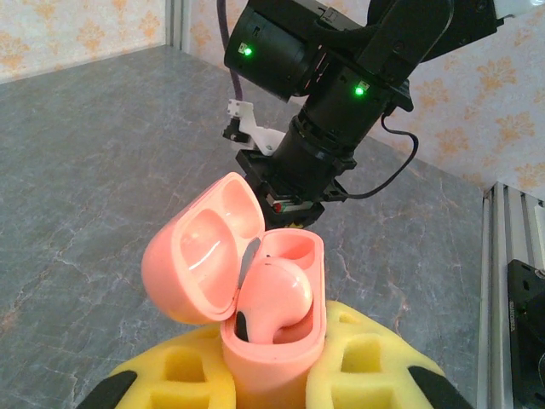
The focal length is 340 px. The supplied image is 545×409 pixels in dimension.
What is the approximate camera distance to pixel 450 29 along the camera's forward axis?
0.195 meters

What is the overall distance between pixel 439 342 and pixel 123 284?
0.309 meters

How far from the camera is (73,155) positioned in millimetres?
412

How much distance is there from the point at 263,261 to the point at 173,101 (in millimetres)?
549

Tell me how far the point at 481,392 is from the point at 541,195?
1.437 ft

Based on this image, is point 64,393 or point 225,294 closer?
point 225,294

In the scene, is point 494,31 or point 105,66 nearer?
point 494,31

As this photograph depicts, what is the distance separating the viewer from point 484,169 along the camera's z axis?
60.1 cm

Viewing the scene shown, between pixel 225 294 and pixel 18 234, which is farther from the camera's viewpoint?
pixel 18 234

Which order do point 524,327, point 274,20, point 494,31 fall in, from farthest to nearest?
1. point 524,327
2. point 274,20
3. point 494,31

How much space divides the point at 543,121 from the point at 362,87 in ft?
1.569

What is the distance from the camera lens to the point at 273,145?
1.080 ft

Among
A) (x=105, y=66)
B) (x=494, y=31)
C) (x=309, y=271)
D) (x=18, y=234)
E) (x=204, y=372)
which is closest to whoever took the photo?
(x=204, y=372)

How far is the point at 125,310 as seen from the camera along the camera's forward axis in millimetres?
285

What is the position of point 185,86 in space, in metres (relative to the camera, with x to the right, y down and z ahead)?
(-0.152, -0.217, 0.609)

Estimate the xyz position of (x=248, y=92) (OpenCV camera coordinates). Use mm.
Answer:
(-39, -218, 647)

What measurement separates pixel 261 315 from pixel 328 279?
30.6 centimetres

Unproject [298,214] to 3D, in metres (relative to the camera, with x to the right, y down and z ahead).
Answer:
(0.026, 0.008, 0.292)

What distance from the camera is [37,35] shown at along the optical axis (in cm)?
51.7

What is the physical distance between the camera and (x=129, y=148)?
444mm

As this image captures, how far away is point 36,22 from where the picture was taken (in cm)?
51.0

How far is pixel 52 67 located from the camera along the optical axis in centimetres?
55.7

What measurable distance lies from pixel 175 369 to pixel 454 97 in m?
0.639
